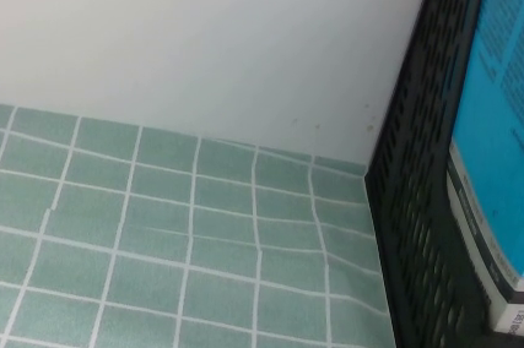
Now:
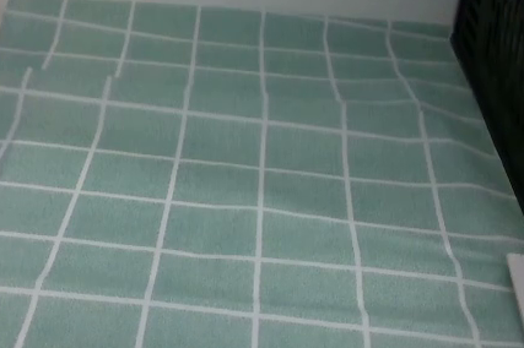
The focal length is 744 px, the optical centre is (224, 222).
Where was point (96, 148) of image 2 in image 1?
[27, 286]
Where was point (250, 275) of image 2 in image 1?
out of view
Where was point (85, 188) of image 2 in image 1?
[13, 332]
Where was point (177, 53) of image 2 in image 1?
[115, 175]
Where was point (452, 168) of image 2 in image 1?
[348, 327]
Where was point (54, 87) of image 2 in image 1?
out of view
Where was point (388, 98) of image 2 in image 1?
[301, 244]
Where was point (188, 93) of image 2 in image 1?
[120, 230]
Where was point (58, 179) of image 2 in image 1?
out of view
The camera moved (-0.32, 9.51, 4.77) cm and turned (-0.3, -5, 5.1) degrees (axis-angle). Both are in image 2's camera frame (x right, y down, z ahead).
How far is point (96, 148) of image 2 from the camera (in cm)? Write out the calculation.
Match in image 1: (27, 286)
Lens distortion: small
Without the rotation = (27, 286) rotated by (0.3, 5, -5.1) degrees = (101, 295)
Shift in y = 295 − 148 = 147 px
Pixels from centre = 295 − 222 = 73 px
Depth = (focal length × move down − pixels from centre × move ahead) / shift = (744 × 9.51 − 73 × 4.77) / 147 = (7075.44 − 348.21) / 147 = 6727.23 / 147 = 45.8 cm
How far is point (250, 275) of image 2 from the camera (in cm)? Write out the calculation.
Match in image 1: out of view, so can't triangulate
Depth ≈ 37.6 cm
